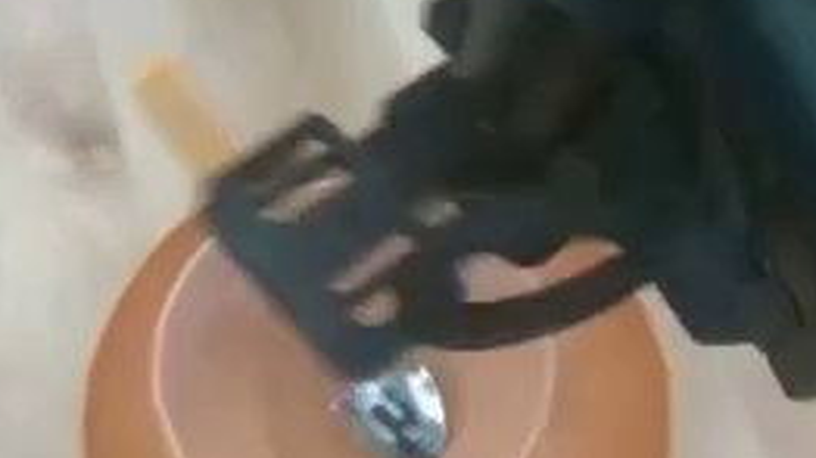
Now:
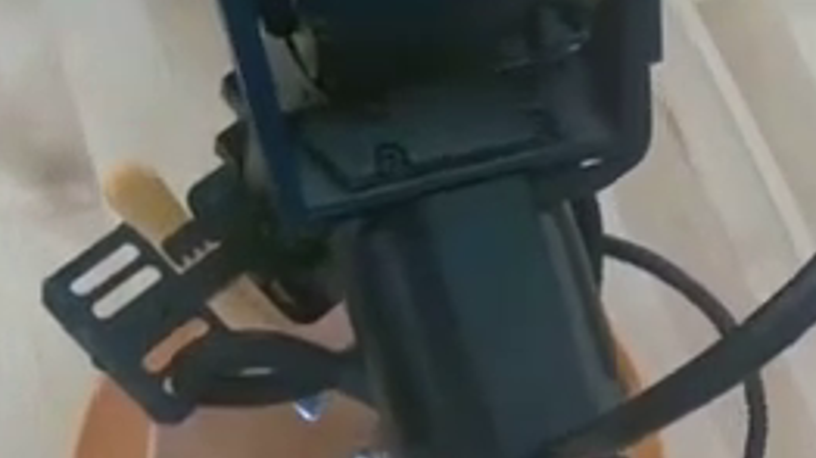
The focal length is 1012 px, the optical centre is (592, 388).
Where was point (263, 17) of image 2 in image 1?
moved
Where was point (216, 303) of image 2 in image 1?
moved
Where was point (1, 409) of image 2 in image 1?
[28, 374]
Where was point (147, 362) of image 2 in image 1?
moved
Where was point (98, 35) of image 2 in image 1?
out of view
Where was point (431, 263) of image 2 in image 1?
moved
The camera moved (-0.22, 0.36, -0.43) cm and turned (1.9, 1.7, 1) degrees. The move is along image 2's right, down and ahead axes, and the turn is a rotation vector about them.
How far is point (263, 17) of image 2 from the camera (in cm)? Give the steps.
Match in image 1: it moved, so can't triangulate
Estimated depth ≈ 17.6 cm
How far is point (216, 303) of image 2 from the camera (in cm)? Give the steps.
Match in image 1: it moved, so can't triangulate
Estimated depth ≈ 29.1 cm
